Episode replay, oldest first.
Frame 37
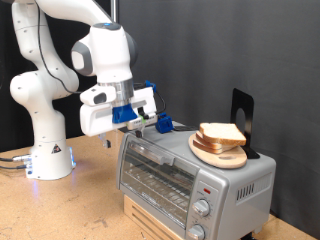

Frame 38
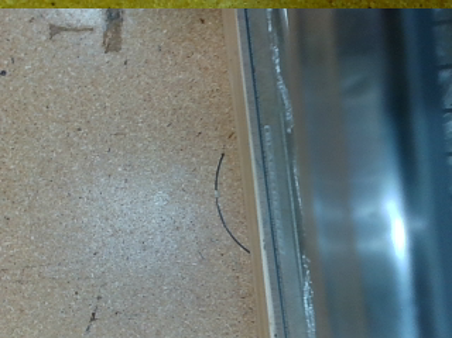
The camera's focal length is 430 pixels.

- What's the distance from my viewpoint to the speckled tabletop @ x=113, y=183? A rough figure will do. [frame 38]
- approximately 12 inches
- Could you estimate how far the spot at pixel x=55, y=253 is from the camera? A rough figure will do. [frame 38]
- approximately 12 inches
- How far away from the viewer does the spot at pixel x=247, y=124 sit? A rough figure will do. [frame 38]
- approximately 9 inches
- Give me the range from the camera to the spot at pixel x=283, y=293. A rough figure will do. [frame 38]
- approximately 9 inches
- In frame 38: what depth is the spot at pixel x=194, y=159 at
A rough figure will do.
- approximately 12 inches
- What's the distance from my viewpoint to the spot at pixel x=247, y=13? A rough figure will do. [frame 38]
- approximately 9 inches
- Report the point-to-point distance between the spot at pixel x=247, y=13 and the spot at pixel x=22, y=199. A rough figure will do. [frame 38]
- approximately 8 inches
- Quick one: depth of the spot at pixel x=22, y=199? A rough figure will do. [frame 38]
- approximately 12 inches
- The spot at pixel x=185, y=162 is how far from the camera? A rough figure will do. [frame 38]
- approximately 12 inches
